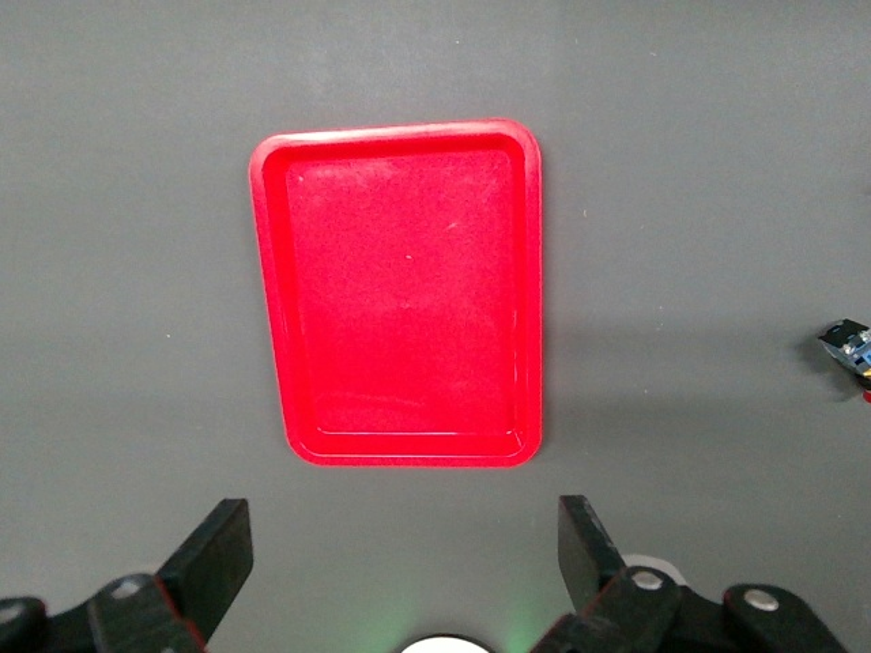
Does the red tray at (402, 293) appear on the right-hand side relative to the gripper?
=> no
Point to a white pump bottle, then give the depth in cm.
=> not visible
